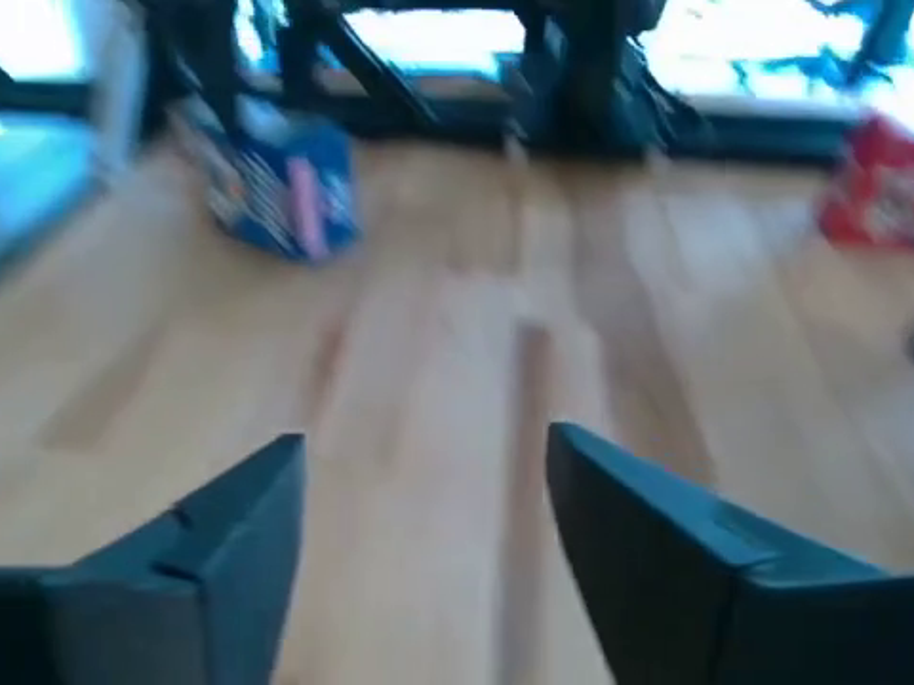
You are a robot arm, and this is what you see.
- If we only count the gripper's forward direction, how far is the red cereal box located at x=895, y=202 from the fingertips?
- The red cereal box located at x=895, y=202: 0.280 m.
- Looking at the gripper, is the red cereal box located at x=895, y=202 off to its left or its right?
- Right, no doubt.
